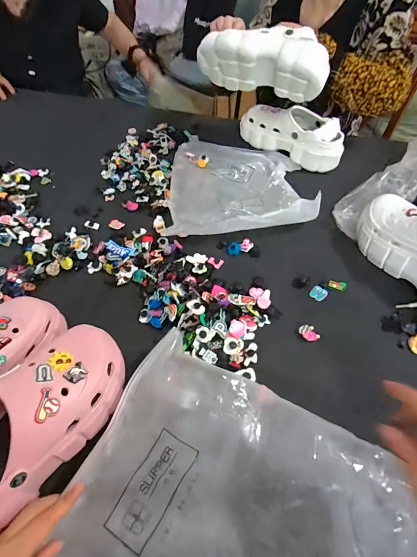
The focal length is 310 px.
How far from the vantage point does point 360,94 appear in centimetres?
68.1

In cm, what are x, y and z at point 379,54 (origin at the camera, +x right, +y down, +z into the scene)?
(36.9, -48.2, 67.8)

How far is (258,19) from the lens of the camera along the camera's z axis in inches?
34.70

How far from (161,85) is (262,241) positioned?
38.02 inches

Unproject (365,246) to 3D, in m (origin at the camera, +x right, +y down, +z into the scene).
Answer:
(0.280, -0.057, 0.559)

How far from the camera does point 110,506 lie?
13.96 inches

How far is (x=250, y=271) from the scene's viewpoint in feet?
1.839

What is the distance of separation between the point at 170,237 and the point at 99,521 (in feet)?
1.436

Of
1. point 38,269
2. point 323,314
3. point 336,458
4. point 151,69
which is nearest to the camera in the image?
point 336,458

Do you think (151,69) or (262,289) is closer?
(262,289)

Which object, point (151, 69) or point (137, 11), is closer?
point (151, 69)

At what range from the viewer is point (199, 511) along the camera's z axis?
34.8 centimetres

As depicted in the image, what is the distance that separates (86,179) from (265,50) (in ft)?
1.641

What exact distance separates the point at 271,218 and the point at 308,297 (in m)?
0.156

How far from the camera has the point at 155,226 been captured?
642mm

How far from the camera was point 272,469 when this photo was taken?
1.213 ft

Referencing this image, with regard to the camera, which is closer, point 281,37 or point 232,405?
point 232,405

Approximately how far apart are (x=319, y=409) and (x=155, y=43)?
106.40 inches

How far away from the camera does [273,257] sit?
578 millimetres

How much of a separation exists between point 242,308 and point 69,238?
0.362m

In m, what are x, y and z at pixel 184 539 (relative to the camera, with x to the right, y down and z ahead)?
(-0.026, 0.278, 0.336)

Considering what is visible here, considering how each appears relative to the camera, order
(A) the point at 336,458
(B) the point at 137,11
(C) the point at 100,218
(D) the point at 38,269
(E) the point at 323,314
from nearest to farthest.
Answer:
(A) the point at 336,458
(E) the point at 323,314
(D) the point at 38,269
(C) the point at 100,218
(B) the point at 137,11

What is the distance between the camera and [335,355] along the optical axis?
0.476m
